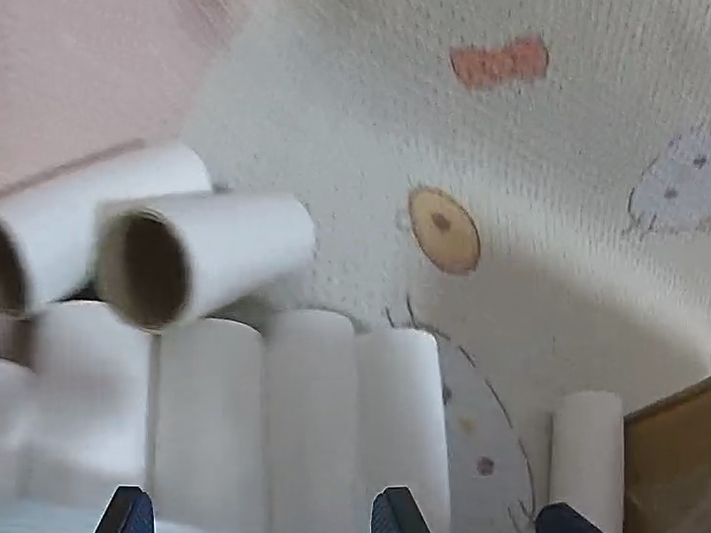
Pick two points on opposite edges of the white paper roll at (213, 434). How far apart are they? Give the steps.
Real size ≈ 4.3 cm
Edges: (153, 434), (264, 434)
Apparent size = 264 - 153 = 111 px
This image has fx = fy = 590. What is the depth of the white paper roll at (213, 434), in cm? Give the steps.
Distance from the camera = focal length × real size / apparent size = 590 × 4.3 / 111 = 22.9 cm
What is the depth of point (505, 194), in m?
0.383
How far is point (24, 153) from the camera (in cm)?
21.1
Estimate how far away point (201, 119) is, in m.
0.306
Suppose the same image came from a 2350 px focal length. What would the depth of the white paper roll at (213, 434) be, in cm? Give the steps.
Distance from the camera = focal length × real size / apparent size = 2350 × 4.3 / 111 = 91.0 cm
